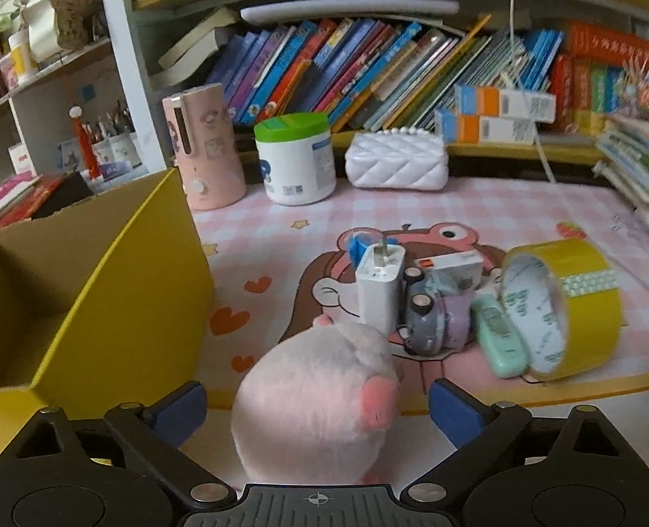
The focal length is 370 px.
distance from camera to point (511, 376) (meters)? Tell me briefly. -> From the viewpoint of this photo, point (511, 376) is 0.21 m away.
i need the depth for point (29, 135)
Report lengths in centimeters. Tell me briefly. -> The camera is separated from point (29, 135) by 62 cm.
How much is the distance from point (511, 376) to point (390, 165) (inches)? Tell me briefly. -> Taking depth into account, point (511, 376) and point (390, 165) are 11 in apart.
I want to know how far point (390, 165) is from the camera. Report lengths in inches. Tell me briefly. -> Seen from the camera, point (390, 165) lies at a depth of 17 in.
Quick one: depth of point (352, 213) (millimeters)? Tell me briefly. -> Seen from the camera, point (352, 213) lies at a depth of 421 mm.
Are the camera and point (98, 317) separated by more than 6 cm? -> Yep
